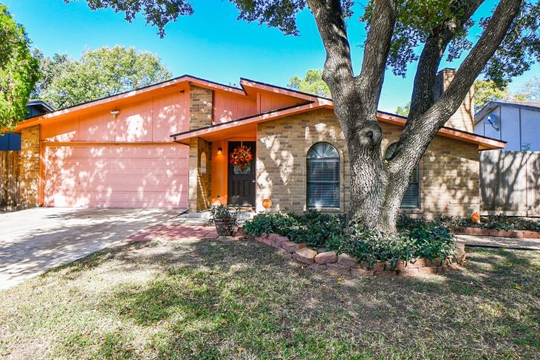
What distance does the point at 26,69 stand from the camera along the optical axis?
8842mm

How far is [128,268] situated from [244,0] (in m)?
8.10

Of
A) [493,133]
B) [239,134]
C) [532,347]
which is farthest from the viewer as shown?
[493,133]

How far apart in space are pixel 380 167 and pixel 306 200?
376cm

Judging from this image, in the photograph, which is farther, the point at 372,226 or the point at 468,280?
the point at 372,226

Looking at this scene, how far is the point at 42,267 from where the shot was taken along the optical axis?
4567 mm

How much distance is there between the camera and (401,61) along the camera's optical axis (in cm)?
947

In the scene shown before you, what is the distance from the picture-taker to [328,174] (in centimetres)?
887

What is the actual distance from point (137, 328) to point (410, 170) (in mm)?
4540

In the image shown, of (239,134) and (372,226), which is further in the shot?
(239,134)

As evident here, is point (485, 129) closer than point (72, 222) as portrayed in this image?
No

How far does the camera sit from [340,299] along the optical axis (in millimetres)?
3521

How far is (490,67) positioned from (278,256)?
29.2 ft

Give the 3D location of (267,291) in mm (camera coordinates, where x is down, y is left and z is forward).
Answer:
(1339, 44, 3696)

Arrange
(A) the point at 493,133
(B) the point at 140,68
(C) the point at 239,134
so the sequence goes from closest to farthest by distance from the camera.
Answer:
1. (C) the point at 239,134
2. (A) the point at 493,133
3. (B) the point at 140,68

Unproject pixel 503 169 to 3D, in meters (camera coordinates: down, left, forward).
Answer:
(-0.39, -8.02, 10.51)

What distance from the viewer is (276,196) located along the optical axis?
880 centimetres

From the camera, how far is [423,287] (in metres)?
3.91

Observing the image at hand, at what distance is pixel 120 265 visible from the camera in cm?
461

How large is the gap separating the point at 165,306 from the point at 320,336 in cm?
165

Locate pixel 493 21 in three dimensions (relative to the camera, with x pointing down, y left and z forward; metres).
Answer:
(-2.41, -3.36, 4.48)

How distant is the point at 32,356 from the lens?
2417mm

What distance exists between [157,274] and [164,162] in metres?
8.03
